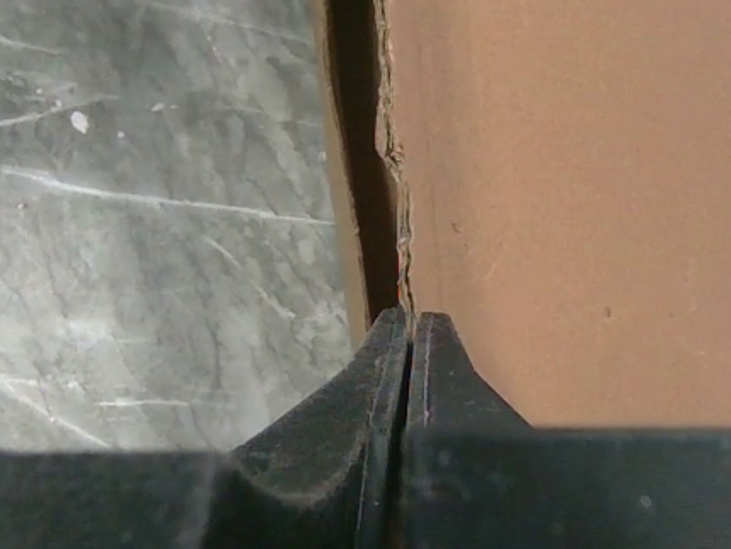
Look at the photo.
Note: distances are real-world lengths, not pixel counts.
| distance from the point at (x=227, y=345) to the point at (x=191, y=461) | 26 cm |
| depth offset the point at (x=232, y=123) relative to the point at (x=547, y=411) | 10 cm |
| the point at (x=227, y=345) camera range | 29 cm |
| the point at (x=442, y=23) → the point at (x=232, y=123) length | 13 cm |
| the point at (x=143, y=113) z distance from camera | 30 cm |
| depth at the point at (x=191, y=461) | 3 cm |
